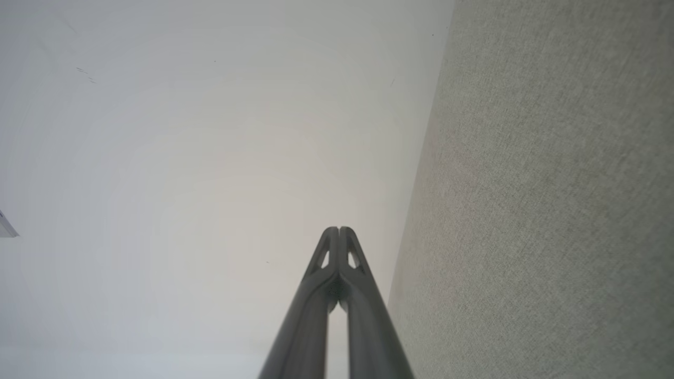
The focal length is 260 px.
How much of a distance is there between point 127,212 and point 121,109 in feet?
0.860

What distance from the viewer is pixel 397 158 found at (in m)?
0.614

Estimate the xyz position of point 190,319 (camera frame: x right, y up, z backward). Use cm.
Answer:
(-47.4, -43.1, -84.0)

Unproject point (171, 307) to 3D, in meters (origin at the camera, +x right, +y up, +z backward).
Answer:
(-0.514, -0.374, -0.805)

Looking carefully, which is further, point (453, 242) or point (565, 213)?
point (453, 242)

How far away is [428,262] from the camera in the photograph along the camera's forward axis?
1.060 ft

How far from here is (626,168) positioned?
0.108 meters

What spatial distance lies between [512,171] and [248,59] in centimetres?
49.5

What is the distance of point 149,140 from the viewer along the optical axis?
546mm

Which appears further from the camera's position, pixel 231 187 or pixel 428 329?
pixel 231 187

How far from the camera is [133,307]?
2.532 ft

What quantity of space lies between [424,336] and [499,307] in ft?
0.583

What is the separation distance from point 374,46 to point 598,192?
0.473 m

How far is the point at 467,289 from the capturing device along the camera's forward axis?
0.232 m

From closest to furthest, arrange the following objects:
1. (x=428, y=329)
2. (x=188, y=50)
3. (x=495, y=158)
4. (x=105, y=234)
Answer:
(x=495, y=158)
(x=428, y=329)
(x=188, y=50)
(x=105, y=234)

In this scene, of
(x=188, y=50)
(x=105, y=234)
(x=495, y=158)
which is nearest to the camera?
(x=495, y=158)

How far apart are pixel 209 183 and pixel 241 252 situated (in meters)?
0.220

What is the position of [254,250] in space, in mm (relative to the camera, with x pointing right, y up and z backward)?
(-218, -168, -704)

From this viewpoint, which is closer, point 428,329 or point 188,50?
point 428,329

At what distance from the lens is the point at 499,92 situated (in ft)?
0.641

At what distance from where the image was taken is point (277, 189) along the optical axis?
625 mm

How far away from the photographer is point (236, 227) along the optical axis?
0.680m

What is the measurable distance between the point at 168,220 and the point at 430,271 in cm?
63.2
